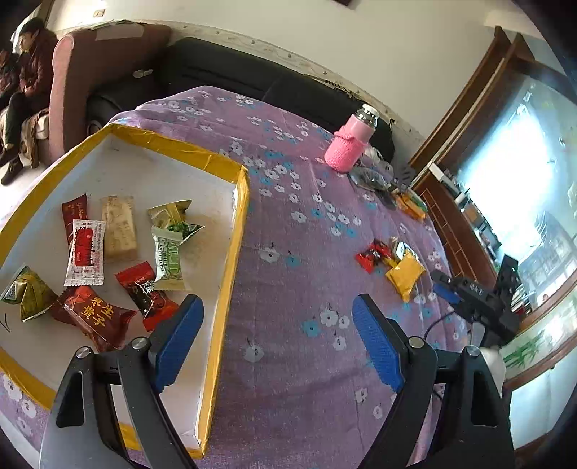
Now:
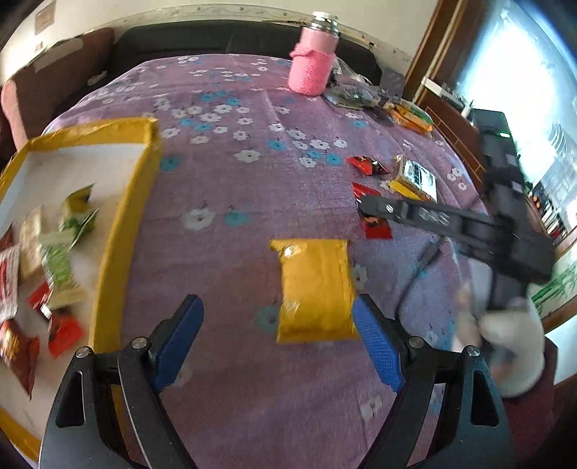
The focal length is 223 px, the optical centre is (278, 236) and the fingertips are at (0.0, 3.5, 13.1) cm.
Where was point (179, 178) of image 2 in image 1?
[254, 220]
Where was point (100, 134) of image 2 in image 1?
[191, 155]
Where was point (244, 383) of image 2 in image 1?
[293, 364]
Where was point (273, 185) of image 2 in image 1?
[314, 243]
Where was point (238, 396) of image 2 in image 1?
[290, 371]
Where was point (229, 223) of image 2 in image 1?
[288, 263]
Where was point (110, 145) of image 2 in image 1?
[198, 170]
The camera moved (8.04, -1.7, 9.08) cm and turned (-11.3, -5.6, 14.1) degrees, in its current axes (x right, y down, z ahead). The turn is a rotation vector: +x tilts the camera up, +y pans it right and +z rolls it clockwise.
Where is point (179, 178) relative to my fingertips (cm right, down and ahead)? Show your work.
Same point in image 1: (254, 220)
Lens distortion: too large to triangulate
Depth ≈ 19.6 cm
Right of the camera ≈ -9.5 cm
Down from the camera ≈ -5.6 cm
Offset = (right, down, depth) - fingertips = (-9.5, -5.6, 19.6) - (0.0, 3.5, 13.1) = (-9.5, -9.1, 6.5) cm
Between the fingers? no
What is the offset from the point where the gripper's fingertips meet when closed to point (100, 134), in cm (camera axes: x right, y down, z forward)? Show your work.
Same point in image 1: (191, 155)
Lens distortion: too large to triangulate
Depth ≈ 17.0 cm
Right of the camera ≈ -20.0 cm
Down from the camera ≈ -11.6 cm
Offset = (right, down, depth) - fingertips = (-20.0, -11.6, 17.0) - (0.0, 3.5, 13.1) = (-20.0, -15.1, 3.9) cm
Between the fingers? no
